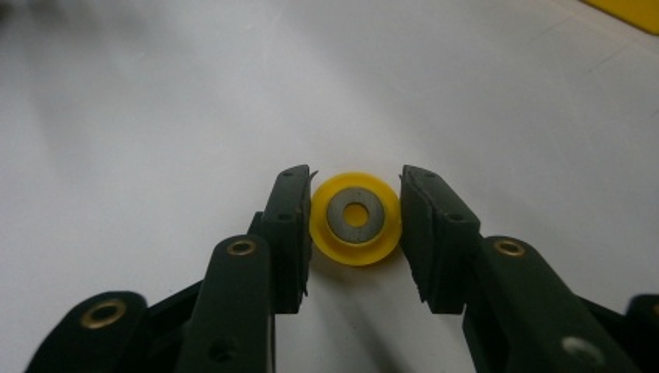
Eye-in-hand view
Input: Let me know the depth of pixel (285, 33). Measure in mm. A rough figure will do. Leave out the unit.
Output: 174
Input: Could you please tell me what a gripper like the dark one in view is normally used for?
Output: Grasping and holding objects.
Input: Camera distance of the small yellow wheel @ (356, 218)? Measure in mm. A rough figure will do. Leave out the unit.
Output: 92
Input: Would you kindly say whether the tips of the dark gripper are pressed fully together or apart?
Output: The gripper tips are apart, with a gap between them.
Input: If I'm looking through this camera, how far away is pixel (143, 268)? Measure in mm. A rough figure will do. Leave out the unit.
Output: 110
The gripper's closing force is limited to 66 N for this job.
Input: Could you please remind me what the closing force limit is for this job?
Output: The closing force limit for this job is 66 N.
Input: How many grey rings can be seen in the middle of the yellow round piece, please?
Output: There is one grey ring in the middle of the yellow round piece.
